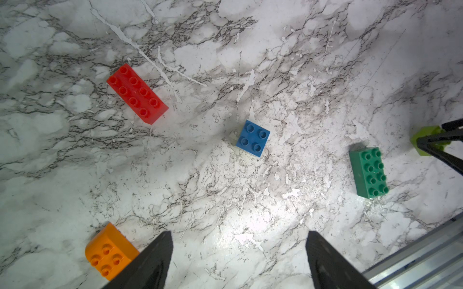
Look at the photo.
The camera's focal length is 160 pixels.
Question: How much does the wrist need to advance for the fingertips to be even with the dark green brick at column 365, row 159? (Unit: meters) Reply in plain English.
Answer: The dark green brick at column 365, row 159 lies ahead of the gripper tips, along the gripper axis, by 0.124 meters.

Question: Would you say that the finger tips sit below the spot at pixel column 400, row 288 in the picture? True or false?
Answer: False.

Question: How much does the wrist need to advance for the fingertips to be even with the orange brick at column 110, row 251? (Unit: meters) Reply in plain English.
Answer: The orange brick at column 110, row 251 lies ahead of the gripper tips, along the gripper axis, by 0.051 meters.

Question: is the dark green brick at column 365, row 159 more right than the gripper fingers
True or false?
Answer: true

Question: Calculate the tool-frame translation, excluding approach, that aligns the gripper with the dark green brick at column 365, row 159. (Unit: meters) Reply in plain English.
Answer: The sideways and vertical offset from the gripper's axis to the dark green brick at column 365, row 159 is 0.172 meters right and 0.022 meters down.

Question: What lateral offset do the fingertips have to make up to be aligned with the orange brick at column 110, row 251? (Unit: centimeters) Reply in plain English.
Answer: Taken left-right from the claw, the orange brick at column 110, row 251 is located 14.3 centimeters left.

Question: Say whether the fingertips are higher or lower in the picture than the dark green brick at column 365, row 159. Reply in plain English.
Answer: The fingertips are lower in the picture.

